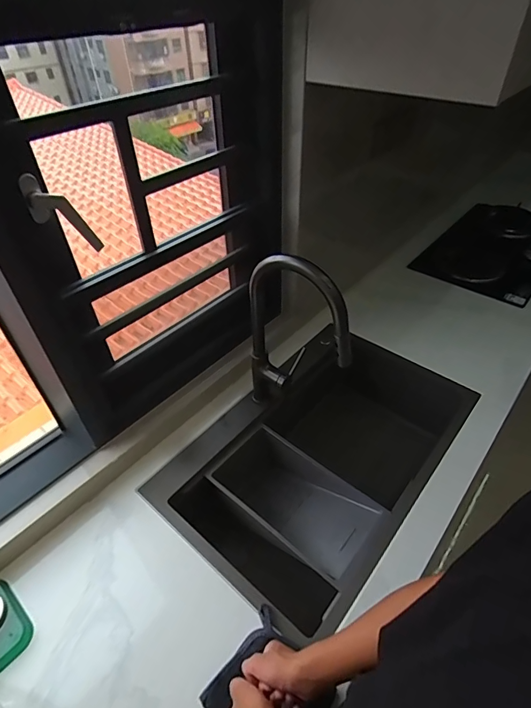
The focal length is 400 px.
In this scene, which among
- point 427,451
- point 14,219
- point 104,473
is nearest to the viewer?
point 14,219

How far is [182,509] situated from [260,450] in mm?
223

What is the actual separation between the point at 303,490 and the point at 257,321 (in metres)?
0.43

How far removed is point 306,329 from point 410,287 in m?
0.41

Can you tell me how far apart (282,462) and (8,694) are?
0.63 meters

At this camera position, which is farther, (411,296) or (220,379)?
(411,296)

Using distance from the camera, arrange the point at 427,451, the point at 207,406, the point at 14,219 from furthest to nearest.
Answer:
the point at 427,451
the point at 207,406
the point at 14,219

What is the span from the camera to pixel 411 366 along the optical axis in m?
1.15

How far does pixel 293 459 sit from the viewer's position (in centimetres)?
100.9

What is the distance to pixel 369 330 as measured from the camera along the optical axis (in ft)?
4.50

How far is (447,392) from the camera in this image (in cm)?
122.8

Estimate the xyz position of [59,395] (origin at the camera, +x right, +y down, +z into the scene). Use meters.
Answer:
(-0.385, 0.078, 0.756)

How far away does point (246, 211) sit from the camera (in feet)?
3.13

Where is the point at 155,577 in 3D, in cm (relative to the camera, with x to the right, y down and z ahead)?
(-20.4, 41.5, 74.9)

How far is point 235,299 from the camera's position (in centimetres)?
100.4

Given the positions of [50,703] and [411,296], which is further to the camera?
[411,296]

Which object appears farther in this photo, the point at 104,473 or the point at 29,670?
the point at 104,473

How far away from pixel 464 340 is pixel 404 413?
341mm

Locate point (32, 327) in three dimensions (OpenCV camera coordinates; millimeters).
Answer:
(-369, -42, 638)

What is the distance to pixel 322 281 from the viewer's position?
27.53 inches

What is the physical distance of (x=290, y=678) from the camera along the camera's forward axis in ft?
1.81

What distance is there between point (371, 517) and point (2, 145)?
913mm

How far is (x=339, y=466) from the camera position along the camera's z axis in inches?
47.45
